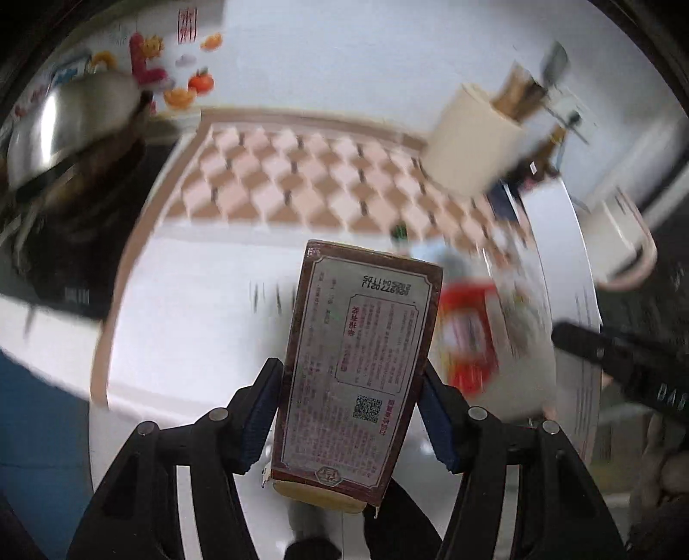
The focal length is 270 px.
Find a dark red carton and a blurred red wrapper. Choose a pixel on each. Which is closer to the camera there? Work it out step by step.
Dark red carton: at (358, 366), depth ~ 10.2 cm
Blurred red wrapper: at (467, 332), depth ~ 31.7 cm
Comparison: 10.2 < 31.7
Answer: dark red carton
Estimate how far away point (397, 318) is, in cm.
10.3
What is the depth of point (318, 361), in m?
0.106
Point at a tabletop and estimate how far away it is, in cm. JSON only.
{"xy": [181, 328], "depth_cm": 26.2}
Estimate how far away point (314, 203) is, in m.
0.387
